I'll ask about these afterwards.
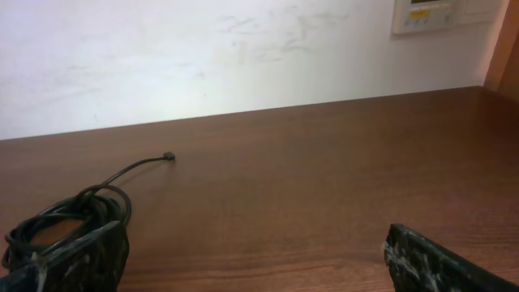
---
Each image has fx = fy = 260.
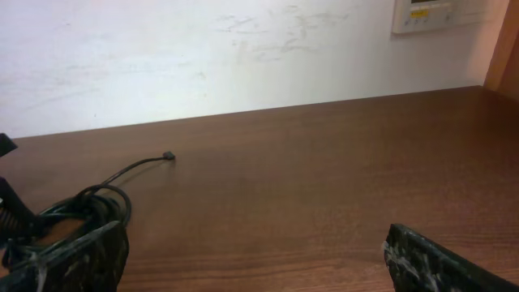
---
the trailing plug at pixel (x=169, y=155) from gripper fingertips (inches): 16.0
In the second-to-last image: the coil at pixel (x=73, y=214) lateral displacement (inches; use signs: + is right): -9.6
